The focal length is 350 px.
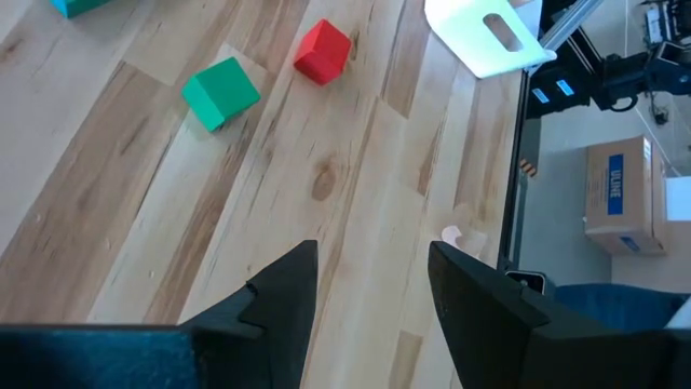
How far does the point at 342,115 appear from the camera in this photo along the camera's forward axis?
0.300 meters

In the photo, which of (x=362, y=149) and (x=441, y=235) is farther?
(x=441, y=235)

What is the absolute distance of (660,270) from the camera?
108.95 inches

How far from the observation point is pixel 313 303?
95 millimetres

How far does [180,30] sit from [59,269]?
6.27 inches

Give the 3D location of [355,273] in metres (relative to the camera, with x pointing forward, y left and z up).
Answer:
(0.291, -0.007, -0.063)

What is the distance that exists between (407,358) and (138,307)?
0.740ft

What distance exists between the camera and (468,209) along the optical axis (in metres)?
0.377

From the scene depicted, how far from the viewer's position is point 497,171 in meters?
0.434

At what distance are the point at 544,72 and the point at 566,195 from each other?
2483mm

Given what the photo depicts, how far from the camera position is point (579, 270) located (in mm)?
2681

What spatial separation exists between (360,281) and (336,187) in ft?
0.266

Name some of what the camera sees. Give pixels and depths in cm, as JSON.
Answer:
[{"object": "red cube", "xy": [323, 51], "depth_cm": 25.7}, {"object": "green cube", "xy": [221, 92], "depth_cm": 20.9}]

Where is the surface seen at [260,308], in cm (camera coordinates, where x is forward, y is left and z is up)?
(6.4, 1.6, -2.0)

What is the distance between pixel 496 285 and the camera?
76 millimetres

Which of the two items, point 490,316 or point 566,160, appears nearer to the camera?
point 490,316

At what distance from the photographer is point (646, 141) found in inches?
109.25

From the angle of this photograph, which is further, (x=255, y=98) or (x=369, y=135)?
(x=369, y=135)
